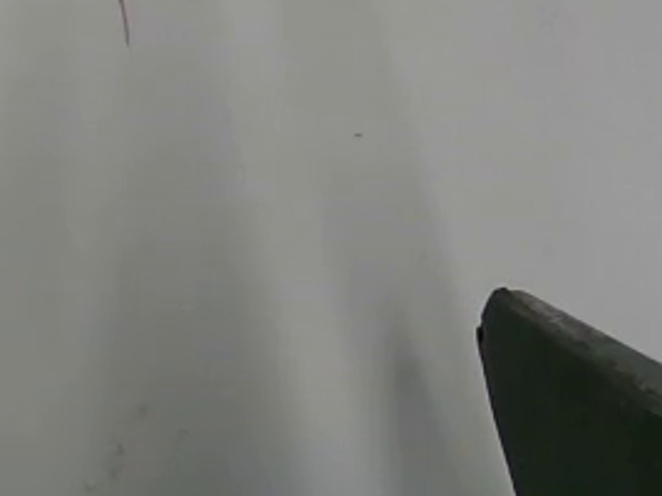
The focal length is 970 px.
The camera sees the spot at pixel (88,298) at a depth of 0.212 meters.
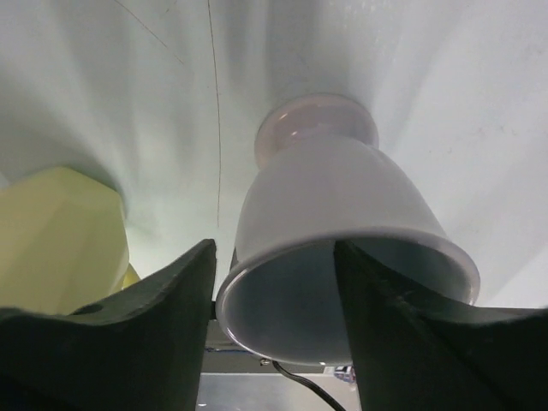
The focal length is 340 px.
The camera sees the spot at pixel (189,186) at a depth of 0.196 meters.
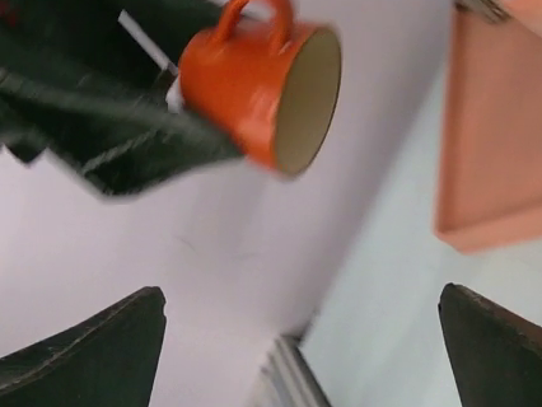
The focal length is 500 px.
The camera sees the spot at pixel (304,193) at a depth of 0.764 meters.
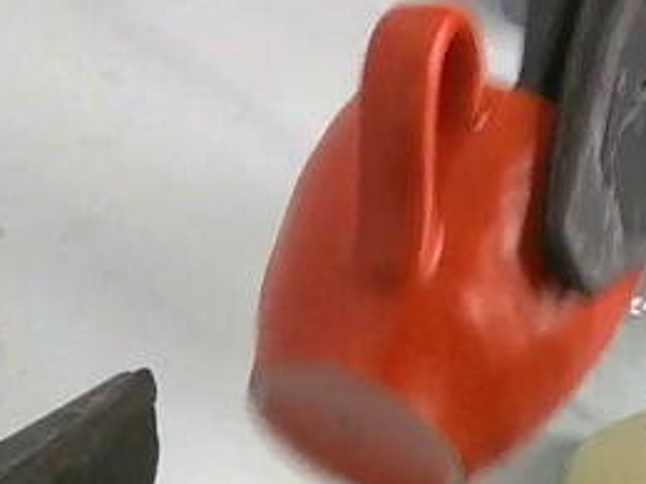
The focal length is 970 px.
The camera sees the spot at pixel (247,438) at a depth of 0.485 meters.
